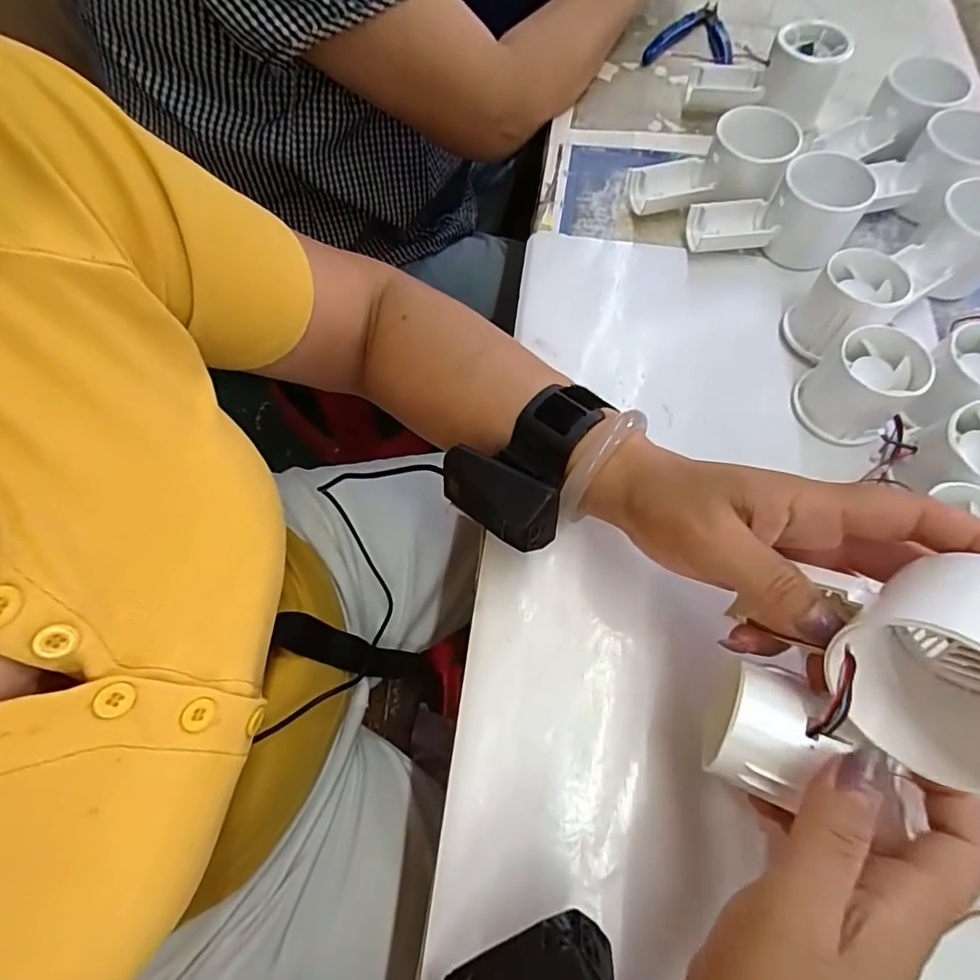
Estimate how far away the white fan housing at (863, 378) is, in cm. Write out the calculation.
Endpoints: (812, 433), (912, 336)
Actual size ≈ 8.5 cm
Apparent size = √((912 − 812)² + (433 − 336)²) = 139 px
Focal length ≈ 550 px
Depth = focal length × actual size / apparent size = 550 × 8.5 / 139 = 33.6 cm
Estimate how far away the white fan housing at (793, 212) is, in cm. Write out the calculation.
Endpoints: (689, 252), (869, 168)
Actual size ≈ 14.2 cm
Apparent size = √((869 − 689)² + (252 − 168)²) = 199 px
Depth = focal length × actual size / apparent size = 550 × 14.2 / 199 = 39.2 cm
